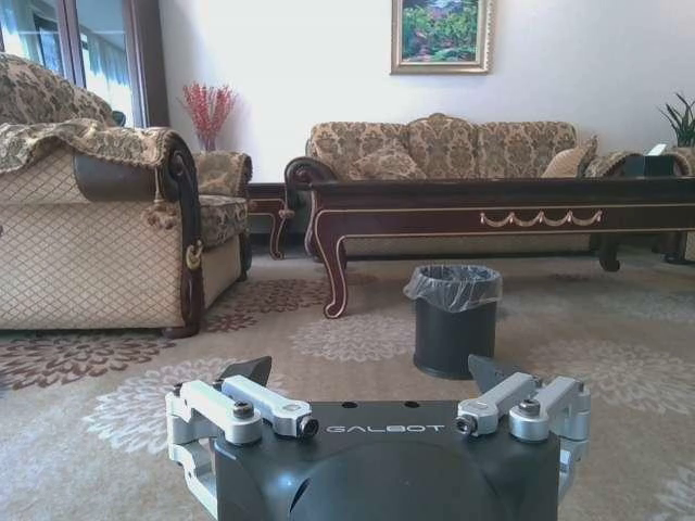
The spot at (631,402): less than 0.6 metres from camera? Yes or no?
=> no
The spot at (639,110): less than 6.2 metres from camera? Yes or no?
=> yes
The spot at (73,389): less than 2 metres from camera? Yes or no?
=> yes
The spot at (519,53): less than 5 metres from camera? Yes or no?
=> yes
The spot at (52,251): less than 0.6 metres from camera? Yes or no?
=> no
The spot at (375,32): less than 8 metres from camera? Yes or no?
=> yes
